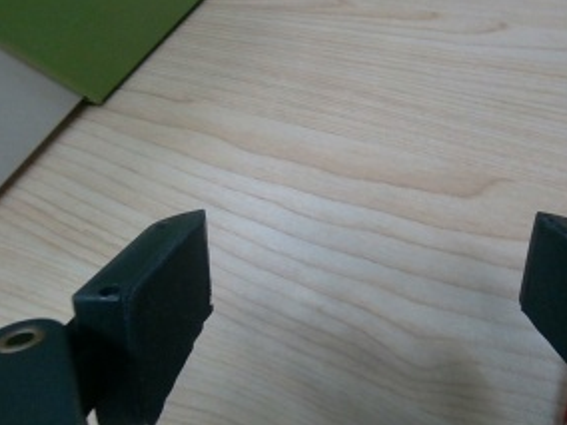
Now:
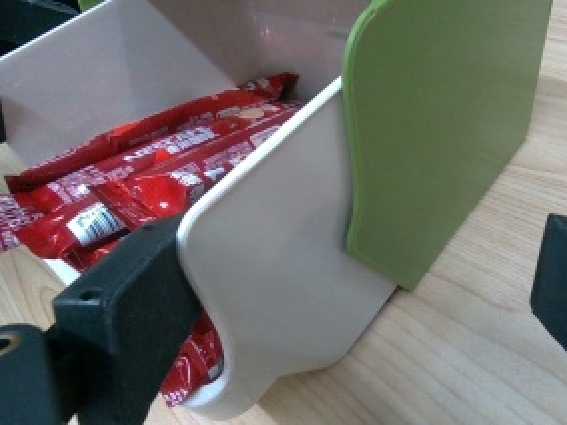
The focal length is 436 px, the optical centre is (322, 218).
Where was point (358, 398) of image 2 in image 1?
[39, 195]
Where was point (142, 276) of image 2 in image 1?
on the gripper
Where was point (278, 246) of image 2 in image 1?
out of view
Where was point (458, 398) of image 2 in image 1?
[133, 172]
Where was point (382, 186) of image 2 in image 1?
out of view
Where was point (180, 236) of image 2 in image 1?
out of view
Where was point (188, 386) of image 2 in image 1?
out of view
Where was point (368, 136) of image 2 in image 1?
out of view
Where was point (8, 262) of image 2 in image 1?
out of view
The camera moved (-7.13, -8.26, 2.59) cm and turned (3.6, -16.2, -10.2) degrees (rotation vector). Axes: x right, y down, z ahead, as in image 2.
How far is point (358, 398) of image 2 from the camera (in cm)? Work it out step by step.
Same point in image 1: (39, 195)
Lens distortion: small
With the camera's turn undone = (39, 195) rotated by (-3.6, 16.2, 10.2) degrees = (196, 190)
Disparity in y = 190 - 398 = -208 px
Pixels from centre = 190 - 218 = -28 px
Depth = (focal length · move down - pixels from centre · move ahead) / disparity = (436 · (-8.26) - (-28) · 2.59) / (-208) = (-3601.36 - (-72.52)) / (-208) = -3528.84 / (-208) = 17.0 cm
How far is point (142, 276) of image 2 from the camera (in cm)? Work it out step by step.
Same point in image 1: it moves with the camera, so can't triangulate
Estimated depth ≈ 6.8 cm
